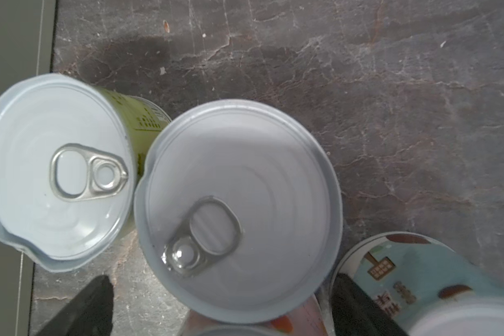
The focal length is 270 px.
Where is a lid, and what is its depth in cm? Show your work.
Location: (238, 214)
Endpoints: (134, 211), (341, 211)
Size in the image = 341 − 134 = 207 px
Actual size ≈ 7.5 cm
Depth = focal length × actual size / size in the image = 270 × 7.5 / 207 = 9.8 cm
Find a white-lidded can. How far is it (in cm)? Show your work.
Location: (64, 138)
Endpoints: (28, 255), (88, 85)
Size in the image = √((88 − 28)² + (255 − 85)²) = 180 px
Actual size ≈ 7.2 cm
Depth = focal length × actual size / size in the image = 270 × 7.2 / 180 = 10.8 cm
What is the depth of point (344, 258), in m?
0.15
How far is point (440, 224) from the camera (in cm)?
14.2
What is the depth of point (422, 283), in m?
0.10
